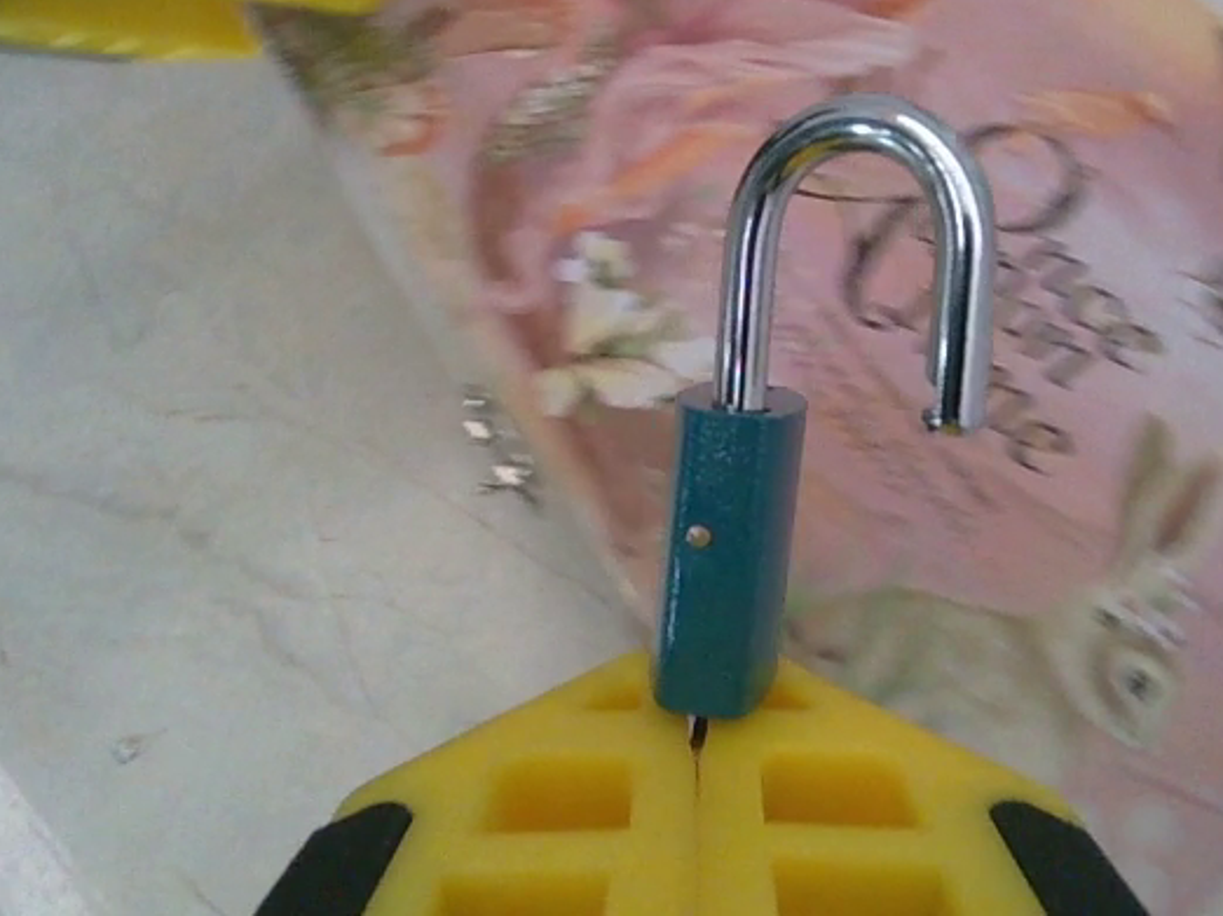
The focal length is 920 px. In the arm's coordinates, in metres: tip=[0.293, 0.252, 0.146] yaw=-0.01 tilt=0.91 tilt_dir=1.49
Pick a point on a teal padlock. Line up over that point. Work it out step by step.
Teal padlock: pixel (732, 516)
Where the gripper would land: (697, 704)
Gap right in the picture ~ 0.000 m
Gap up in the picture ~ 0.012 m
Picture right, in the arm's axes = (cos(yaw), sin(yaw)) = (cos(-0.01), sin(-0.01)) = (1.000, -0.010)
Picture up, in the arm's axes = (-sin(yaw), cos(yaw)) = (0.010, 1.000)
Move = gap right * picture right + gap up * picture up = 0.000 * (1.000, -0.010) + 0.012 * (0.010, 1.000) = (0.000, 0.012) m
New position = tip + move = (0.293, 0.252) + (0.000, 0.012) = (0.293, 0.264) m
Length of the move = sqrt(0.000**2 + 0.012**2) = 0.012 m
Lined up to begin with (within 0.02 m)? 0.012 < 0.02, so yes
